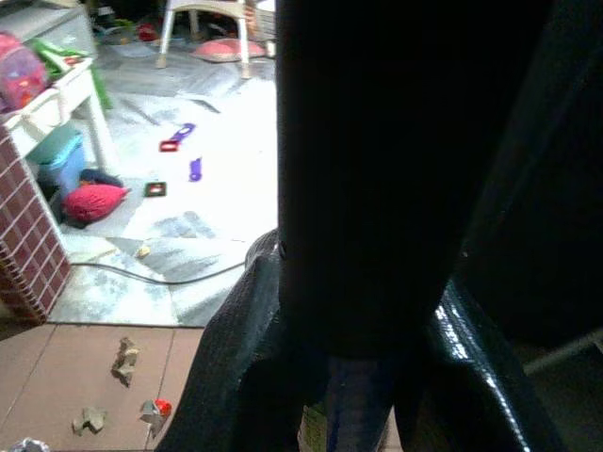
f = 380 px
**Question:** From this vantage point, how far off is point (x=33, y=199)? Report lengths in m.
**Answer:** around 0.870m

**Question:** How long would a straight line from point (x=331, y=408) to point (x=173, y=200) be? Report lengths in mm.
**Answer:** around 1320mm

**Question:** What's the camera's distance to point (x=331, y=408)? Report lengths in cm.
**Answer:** around 7.1cm

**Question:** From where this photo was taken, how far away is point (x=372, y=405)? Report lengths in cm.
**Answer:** around 7.1cm

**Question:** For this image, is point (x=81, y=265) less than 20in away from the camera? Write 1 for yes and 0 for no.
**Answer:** 0

